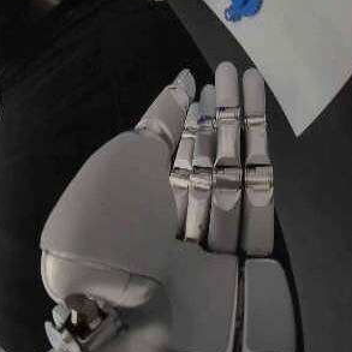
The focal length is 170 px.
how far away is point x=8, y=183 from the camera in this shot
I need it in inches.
About 30.1 in.

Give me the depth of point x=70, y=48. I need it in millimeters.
Somewhere near 874 mm.

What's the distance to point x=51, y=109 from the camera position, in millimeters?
Roughly 804 mm.

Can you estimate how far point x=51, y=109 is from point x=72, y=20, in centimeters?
They're about 59.7 cm apart.

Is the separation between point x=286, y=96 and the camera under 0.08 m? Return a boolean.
False

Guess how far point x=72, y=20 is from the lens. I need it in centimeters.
Close to 79.9 cm.

